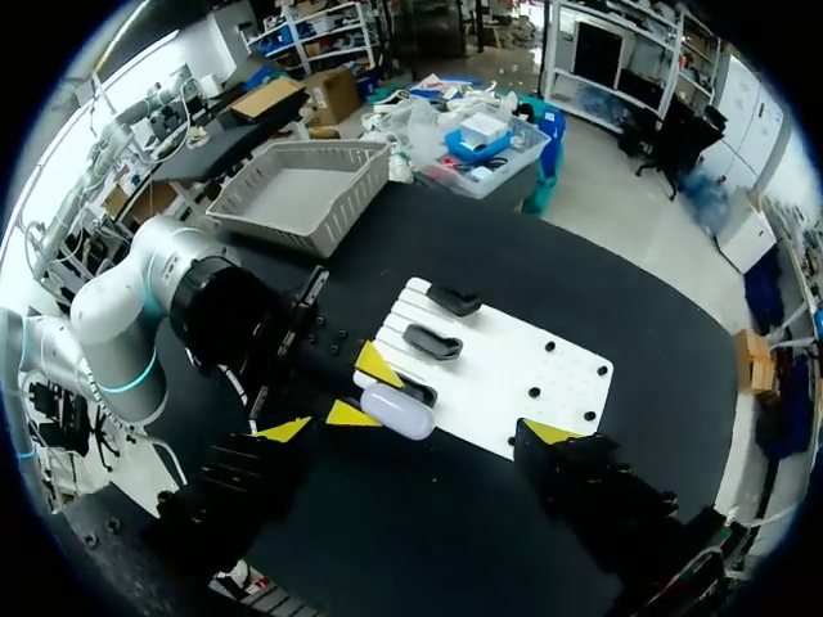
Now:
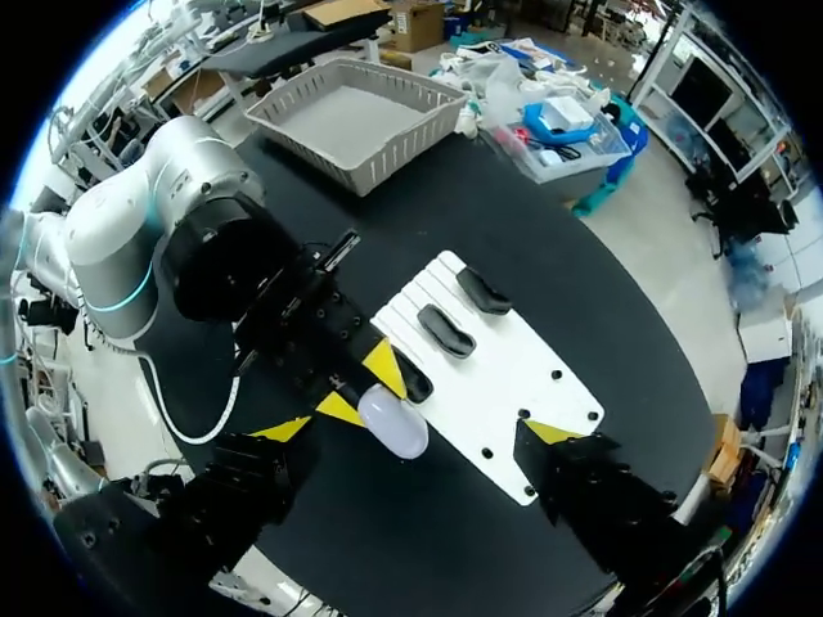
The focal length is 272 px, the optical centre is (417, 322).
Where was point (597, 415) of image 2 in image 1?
[606, 369]
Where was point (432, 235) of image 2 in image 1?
[397, 271]
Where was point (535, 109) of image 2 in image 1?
[455, 137]
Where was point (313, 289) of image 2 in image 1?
[299, 320]
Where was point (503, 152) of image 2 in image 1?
[438, 184]
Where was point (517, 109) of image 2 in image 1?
[440, 143]
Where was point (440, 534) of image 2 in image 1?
[498, 540]
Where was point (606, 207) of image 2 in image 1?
[554, 200]
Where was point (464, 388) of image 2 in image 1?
[466, 388]
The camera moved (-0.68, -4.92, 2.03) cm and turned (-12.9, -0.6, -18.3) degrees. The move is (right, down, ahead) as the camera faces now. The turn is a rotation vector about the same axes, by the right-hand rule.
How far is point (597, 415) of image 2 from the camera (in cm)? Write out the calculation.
Same point in image 1: (606, 369)
Lens distortion: too large to triangulate
Depth by eye ≈ 27.1 cm
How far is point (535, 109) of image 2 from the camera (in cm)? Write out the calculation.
Same point in image 1: (455, 137)
Lens distortion: too large to triangulate
Depth by eye ≈ 47.3 cm
